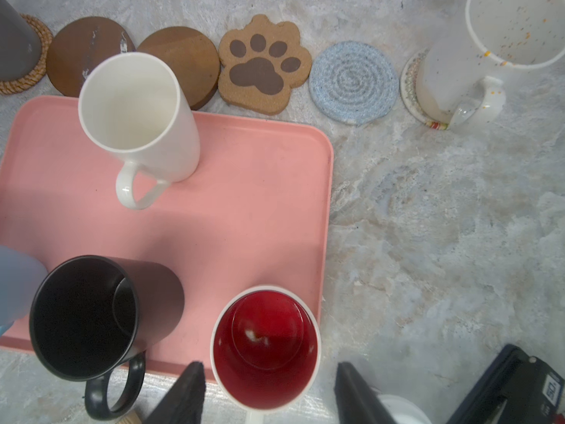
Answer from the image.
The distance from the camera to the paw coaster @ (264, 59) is 0.319 m.
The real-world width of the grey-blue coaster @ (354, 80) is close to 0.106 m.
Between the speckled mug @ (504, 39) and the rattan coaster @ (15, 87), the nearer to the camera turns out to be the speckled mug.
